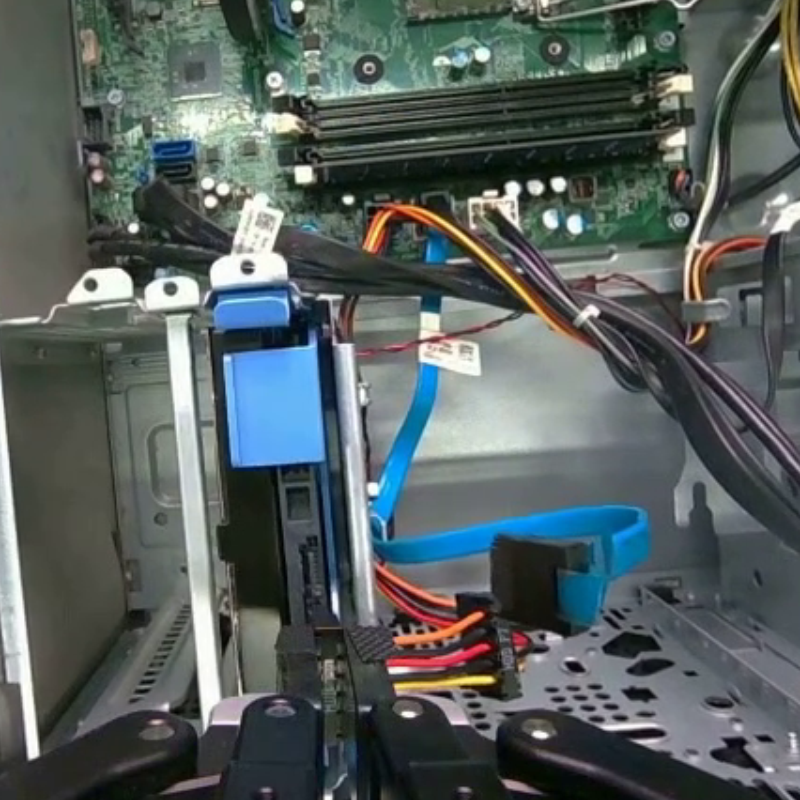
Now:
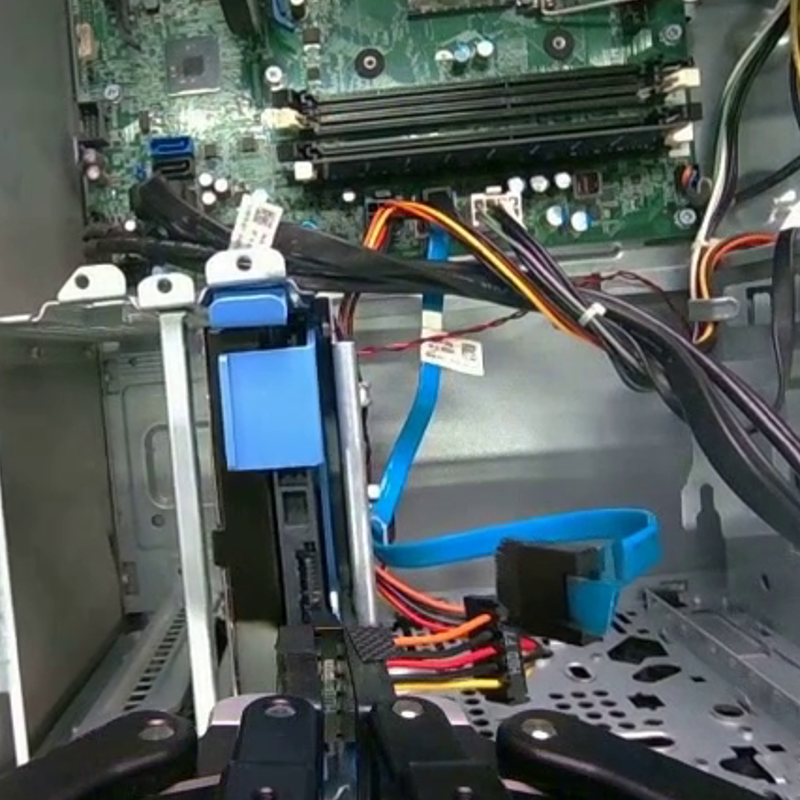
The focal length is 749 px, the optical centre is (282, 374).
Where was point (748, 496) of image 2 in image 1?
[738, 494]
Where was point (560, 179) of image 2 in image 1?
[556, 183]
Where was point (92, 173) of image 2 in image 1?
[96, 177]
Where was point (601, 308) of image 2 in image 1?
[596, 310]
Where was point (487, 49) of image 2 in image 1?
[484, 55]
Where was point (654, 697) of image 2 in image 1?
[647, 690]
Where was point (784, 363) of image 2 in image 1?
[774, 363]
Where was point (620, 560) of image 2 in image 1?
[610, 555]
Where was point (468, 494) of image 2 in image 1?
[466, 493]
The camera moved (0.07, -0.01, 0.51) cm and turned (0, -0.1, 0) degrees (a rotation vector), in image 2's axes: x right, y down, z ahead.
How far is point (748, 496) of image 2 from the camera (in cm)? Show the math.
Same point in image 1: (738, 494)
Lens distortion: small
With the camera's turn undone = (738, 494) rotated by (0, 0.1, 0) degrees = (740, 494)
Parallax in x = 740 − 748 = -8 px, too small to triangulate
Depth ≈ 19.5 cm
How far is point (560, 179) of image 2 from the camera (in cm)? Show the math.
Same point in image 1: (556, 183)
Lens distortion: small
With the camera's turn undone = (556, 183) rotated by (0, 0.1, 0) degrees = (557, 183)
Parallax in y = 183 − 179 = 4 px, too small to triangulate
Depth ≈ 28.5 cm
